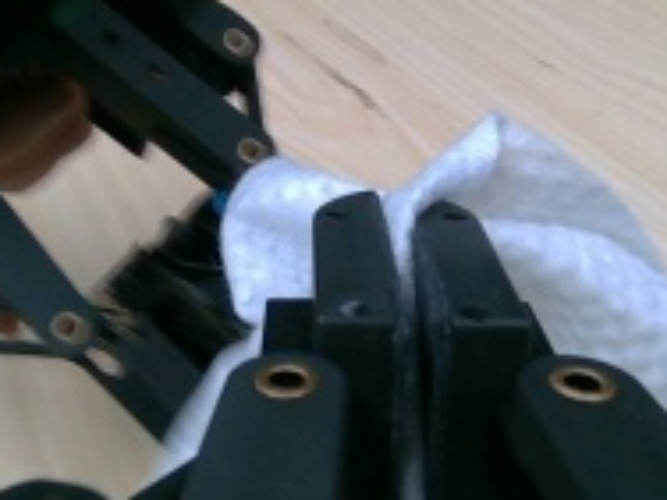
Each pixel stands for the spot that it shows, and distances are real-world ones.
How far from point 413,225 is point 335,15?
1.128 ft

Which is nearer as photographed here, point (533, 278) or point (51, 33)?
point (533, 278)

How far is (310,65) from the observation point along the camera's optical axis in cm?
38.8

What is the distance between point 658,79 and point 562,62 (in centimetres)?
4.3

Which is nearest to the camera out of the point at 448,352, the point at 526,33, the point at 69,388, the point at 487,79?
the point at 448,352

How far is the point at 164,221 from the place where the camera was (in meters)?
0.320

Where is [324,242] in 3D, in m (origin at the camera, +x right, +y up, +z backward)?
(-0.001, 0.001, -0.091)

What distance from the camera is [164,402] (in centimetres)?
13.5

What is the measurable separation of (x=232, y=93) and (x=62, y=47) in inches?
1.34

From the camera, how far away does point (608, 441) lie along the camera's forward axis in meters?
0.062

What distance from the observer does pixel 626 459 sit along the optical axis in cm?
6.0

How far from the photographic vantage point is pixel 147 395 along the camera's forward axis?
135mm

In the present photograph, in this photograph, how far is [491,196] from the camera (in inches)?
4.73

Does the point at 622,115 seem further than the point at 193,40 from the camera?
Yes

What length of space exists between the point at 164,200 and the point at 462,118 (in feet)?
0.445

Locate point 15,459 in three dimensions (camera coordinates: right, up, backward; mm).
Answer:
(-102, -67, -249)

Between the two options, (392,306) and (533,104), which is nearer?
(392,306)

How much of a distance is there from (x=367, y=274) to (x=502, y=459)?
0.023 meters

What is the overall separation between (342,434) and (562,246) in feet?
0.177

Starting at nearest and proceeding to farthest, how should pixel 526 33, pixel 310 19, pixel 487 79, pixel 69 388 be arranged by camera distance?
pixel 69 388 → pixel 487 79 → pixel 526 33 → pixel 310 19

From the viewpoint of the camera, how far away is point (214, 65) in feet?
0.493

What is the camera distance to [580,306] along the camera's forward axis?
0.104 meters

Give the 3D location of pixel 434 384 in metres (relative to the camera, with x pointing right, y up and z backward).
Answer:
(0.010, -0.013, -0.078)
